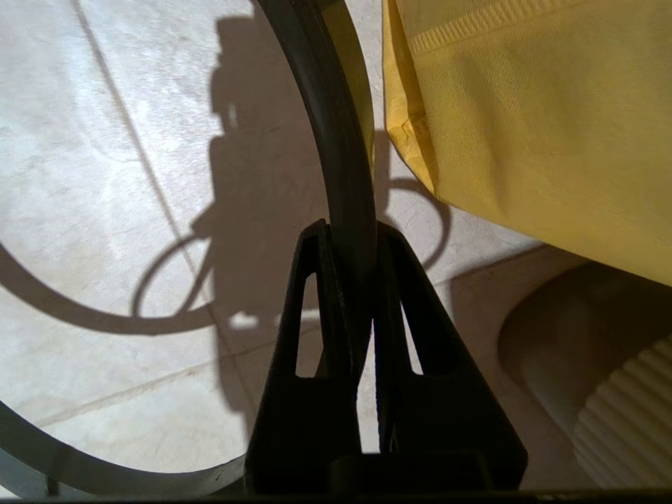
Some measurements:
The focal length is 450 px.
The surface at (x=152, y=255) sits 30.7 cm from the camera.
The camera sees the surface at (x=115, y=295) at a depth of 31.1 cm.
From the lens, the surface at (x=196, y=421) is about 36.1 cm away.
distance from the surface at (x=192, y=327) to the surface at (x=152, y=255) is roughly 6.3 cm
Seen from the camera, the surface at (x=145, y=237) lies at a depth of 30.2 cm.
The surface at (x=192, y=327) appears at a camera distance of 33.2 cm.
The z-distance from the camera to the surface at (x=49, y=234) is 28.7 cm.
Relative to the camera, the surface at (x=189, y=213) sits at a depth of 30.3 cm.
